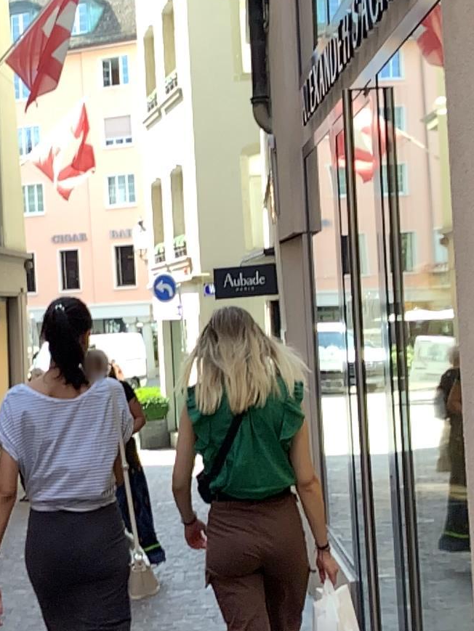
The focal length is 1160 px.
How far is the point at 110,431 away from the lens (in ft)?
12.2

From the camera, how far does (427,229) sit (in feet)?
14.3

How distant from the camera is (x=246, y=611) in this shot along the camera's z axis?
369cm

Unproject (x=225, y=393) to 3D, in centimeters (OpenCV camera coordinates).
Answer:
(-4, 25, 376)

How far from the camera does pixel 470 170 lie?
2.97m

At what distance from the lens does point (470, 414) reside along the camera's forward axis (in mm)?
3099

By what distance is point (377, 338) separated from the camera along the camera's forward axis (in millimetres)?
4570

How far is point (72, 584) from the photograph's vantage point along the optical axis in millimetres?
3718

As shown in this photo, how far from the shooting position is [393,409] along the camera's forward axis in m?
4.56

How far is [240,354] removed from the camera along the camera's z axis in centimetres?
375
